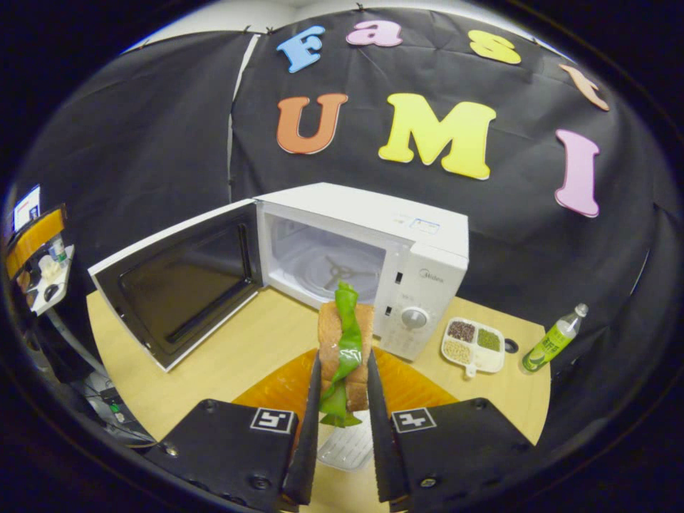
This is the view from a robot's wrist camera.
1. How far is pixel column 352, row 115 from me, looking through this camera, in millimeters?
Approximately 623 millimeters.
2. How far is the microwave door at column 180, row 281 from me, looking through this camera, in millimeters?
Approximately 305 millimeters.
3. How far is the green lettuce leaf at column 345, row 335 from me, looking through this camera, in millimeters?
Approximately 123 millimeters.
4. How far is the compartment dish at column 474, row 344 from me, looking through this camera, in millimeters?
Approximately 404 millimeters.
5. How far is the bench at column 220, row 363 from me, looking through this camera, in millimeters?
Approximately 322 millimeters.
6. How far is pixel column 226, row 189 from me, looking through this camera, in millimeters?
Approximately 1046 millimeters.
